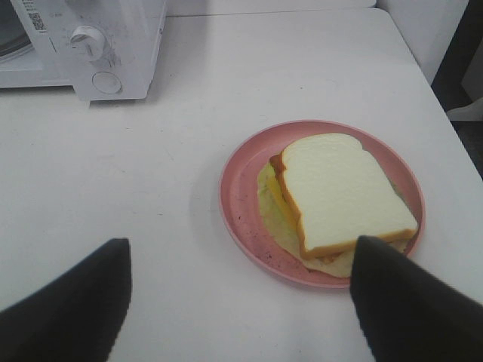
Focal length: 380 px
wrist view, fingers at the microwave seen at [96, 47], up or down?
Up.
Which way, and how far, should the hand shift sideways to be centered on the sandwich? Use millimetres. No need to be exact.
Right 87 millimetres.
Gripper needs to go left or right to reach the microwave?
Left.
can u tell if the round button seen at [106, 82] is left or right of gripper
Left.
